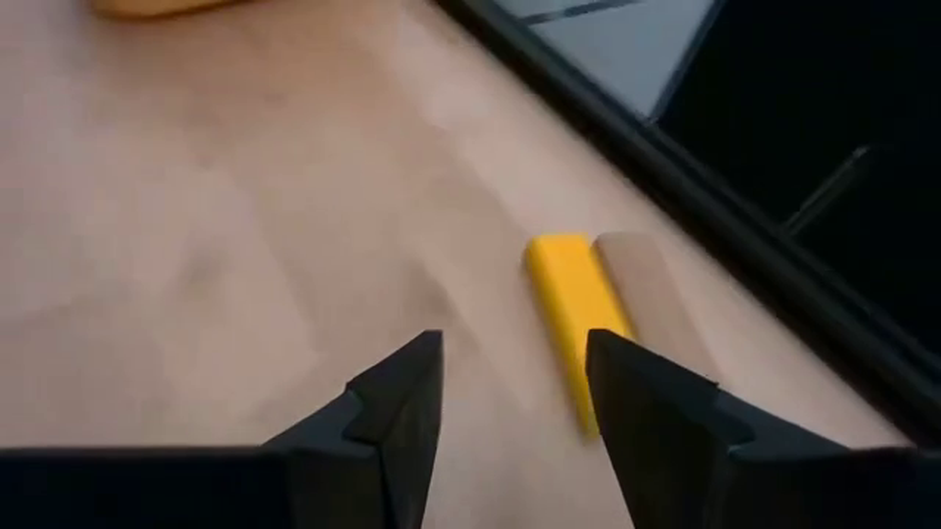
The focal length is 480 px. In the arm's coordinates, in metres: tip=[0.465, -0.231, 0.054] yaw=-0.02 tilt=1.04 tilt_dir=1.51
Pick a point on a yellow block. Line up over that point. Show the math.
Yellow block: pixel (577, 315)
Going straight down, the gripper lands at: (491, 434)
Gap right in the image ≈ 0.029 m
Gap up in the image ≈ 0.039 m
Image right, in the arm's axes = (cos(yaw), sin(yaw)) = (cos(-0.02), sin(-0.02)) = (1.000, -0.020)
Image up, in the arm's axes = (-sin(yaw), cos(yaw)) = (0.020, 1.000)
Move = gap right · image right + gap up · image up = 0.029 · (1.000, -0.020) + 0.039 · (0.020, 1.000) = (0.030, 0.038) m
Goal = tip + move = (0.465, -0.231) + (0.030, 0.038) = (0.495, -0.193) m
Distance to move = √(0.030² + 0.038²) = 0.048 m
Lined up before the move (within 0.02 m)? 0.048 ≥ 0.02, so no
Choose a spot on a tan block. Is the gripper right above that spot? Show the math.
Tan block: pixel (647, 287)
Going straight down, the gripper lands at: (491, 434)
Gap right in the image ≈ 0.059 m
Gap up in the image ≈ 0.053 m
Image right, in the arm's axes = (cos(yaw), sin(yaw)) = (cos(-0.02), sin(-0.02)) = (1.000, -0.020)
Image up, in the arm's axes = (-sin(yaw), cos(yaw)) = (0.020, 1.000)
Move = gap right · image right + gap up · image up = 0.059 · (1.000, -0.020) + 0.053 · (0.020, 1.000) = (0.060, 0.052) m
Goal = tip + move = (0.465, -0.231) + (0.060, 0.052) = (0.525, -0.179) m
Distance to move = √(0.060² + 0.052²) = 0.079 m
Lined up (within 0.02 m)? 0.079 ≥ 0.02, so no
